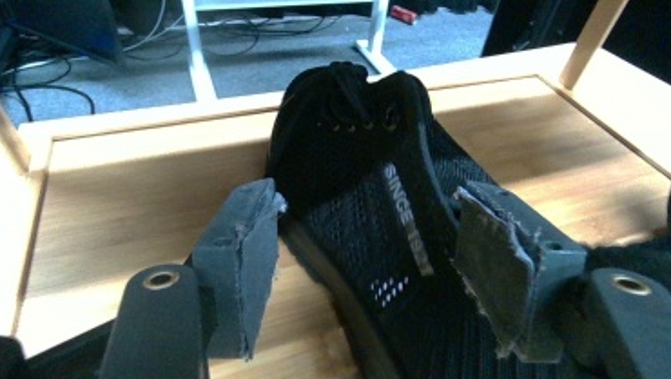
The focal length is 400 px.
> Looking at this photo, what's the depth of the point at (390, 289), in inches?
5.7 inches
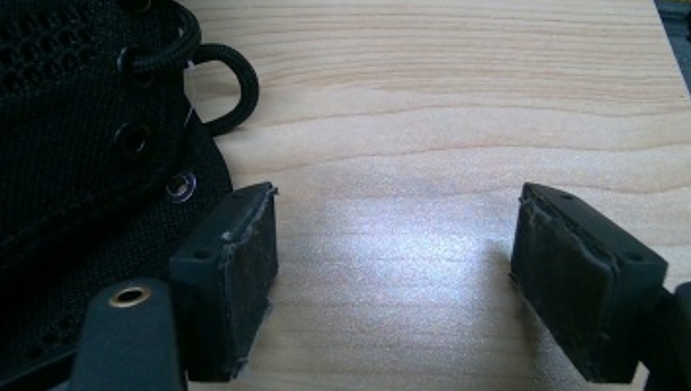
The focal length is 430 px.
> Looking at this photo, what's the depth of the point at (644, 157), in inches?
4.9 inches
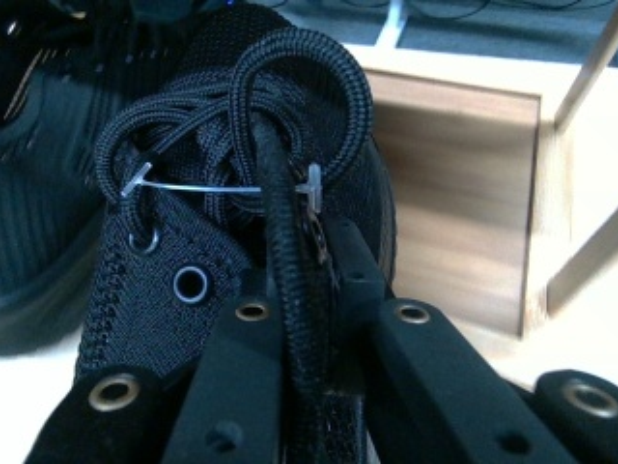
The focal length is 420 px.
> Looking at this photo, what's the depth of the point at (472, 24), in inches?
61.6 inches
